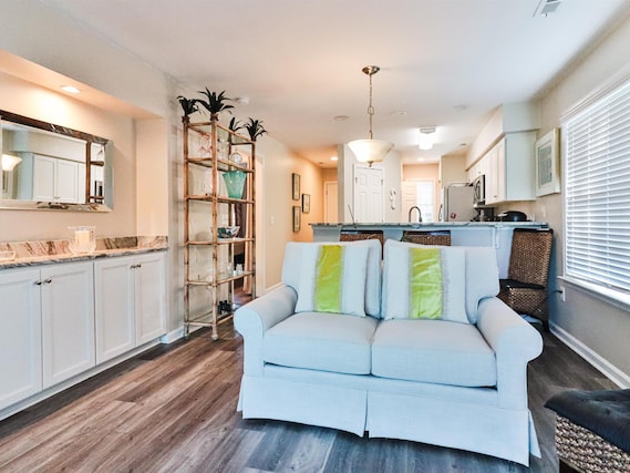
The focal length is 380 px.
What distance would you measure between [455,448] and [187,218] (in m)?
2.88

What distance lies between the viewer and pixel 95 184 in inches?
120

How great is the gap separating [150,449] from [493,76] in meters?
3.94

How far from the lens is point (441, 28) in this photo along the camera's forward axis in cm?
272

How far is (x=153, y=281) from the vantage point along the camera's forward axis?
10.8 ft

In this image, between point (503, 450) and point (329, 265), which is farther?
point (329, 265)

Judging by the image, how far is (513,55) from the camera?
317 cm

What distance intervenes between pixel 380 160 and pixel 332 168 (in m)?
5.49

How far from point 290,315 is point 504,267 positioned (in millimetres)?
2964

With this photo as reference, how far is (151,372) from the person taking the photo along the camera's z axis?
279 cm

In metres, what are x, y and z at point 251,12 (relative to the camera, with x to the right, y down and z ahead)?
(-0.41, -1.43, 2.45)

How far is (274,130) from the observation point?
544cm

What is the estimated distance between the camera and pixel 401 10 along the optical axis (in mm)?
2475

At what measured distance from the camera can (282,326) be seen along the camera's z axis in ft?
6.94

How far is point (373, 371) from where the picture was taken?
1.89 meters

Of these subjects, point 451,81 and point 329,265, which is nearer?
point 329,265

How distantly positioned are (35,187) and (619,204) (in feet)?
13.0

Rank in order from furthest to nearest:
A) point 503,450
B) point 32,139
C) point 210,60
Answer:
point 210,60, point 32,139, point 503,450

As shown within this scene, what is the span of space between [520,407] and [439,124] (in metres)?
4.37

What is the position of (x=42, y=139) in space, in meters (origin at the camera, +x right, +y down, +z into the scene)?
(-1.88, -0.67, 2.59)

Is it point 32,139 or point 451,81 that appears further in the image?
point 451,81

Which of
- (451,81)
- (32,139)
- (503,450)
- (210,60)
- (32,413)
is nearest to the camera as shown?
(503,450)

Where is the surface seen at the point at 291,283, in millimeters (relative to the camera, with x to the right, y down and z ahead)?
(-167, 329, 2719)
